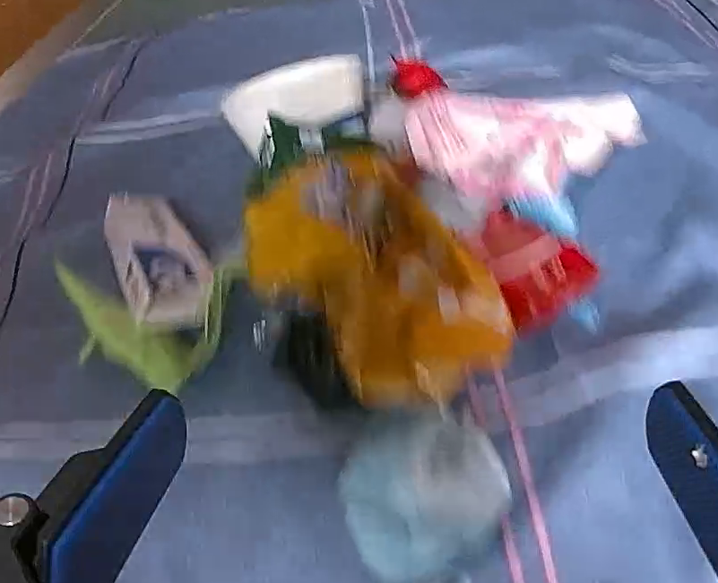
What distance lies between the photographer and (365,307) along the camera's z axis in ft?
0.646

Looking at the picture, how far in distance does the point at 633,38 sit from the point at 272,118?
15.24 inches

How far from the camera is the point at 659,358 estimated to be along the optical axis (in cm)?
24.9

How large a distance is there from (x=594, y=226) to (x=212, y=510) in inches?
10.59

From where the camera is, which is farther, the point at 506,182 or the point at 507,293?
the point at 506,182

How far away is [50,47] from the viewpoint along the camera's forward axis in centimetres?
71.6

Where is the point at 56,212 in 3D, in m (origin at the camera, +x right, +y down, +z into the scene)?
(-0.259, -0.059, 0.416)

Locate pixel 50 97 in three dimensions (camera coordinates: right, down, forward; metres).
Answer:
(-0.396, -0.230, 0.589)

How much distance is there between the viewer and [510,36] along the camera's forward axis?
0.494 meters

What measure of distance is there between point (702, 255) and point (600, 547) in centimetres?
18.7

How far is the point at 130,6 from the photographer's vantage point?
78.3 centimetres

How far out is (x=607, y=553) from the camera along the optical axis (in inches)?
7.71

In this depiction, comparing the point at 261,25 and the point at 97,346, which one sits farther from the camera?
the point at 261,25

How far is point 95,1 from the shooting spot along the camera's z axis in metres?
0.819

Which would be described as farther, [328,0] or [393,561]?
[328,0]

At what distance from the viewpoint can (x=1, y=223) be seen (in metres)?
0.424

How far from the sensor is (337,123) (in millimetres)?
330

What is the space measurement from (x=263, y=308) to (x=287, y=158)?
87 mm

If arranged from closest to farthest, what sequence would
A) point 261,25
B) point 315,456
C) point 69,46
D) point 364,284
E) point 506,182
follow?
point 364,284
point 315,456
point 506,182
point 261,25
point 69,46

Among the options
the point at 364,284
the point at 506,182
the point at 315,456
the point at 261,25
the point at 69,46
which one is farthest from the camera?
the point at 69,46

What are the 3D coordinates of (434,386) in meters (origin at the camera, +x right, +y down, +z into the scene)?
(0.029, 0.037, 0.211)

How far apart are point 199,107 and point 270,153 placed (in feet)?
0.720

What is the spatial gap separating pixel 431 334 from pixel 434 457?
4.8 cm
